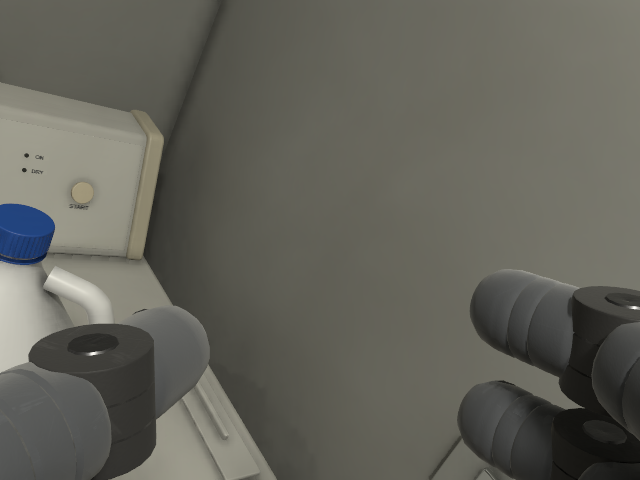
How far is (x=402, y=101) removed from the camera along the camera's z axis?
69.9 centimetres

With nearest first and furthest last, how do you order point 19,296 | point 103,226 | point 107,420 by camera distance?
point 107,420, point 19,296, point 103,226

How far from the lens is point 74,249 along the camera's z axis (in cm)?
86.3

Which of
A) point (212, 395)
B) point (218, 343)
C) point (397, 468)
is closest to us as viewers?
point (397, 468)

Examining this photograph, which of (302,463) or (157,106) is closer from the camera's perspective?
(302,463)

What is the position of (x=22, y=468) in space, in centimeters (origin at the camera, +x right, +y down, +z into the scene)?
(-4.8, 3.7, 9.5)

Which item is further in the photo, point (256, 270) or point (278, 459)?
point (256, 270)

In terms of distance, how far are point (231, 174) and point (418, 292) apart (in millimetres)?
417

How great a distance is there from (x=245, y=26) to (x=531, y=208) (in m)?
0.590

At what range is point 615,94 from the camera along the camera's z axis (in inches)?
20.53

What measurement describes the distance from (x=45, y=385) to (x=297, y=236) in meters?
0.715

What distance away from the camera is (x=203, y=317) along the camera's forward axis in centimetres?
97.8

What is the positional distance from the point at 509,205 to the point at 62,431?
21.41 inches

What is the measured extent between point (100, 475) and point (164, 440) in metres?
0.574

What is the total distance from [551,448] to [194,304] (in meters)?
0.912

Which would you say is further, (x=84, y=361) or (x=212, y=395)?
(x=212, y=395)

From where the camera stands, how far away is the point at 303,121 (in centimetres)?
82.8

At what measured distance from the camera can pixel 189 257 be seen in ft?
3.360

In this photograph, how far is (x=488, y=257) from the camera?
60.1 centimetres

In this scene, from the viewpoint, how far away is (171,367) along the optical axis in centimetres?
13.1

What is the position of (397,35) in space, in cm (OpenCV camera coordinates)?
(9.4, -24.7, 71.3)

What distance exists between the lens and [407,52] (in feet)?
2.294

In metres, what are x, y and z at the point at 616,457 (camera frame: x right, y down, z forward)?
(0.060, 0.044, 0.120)
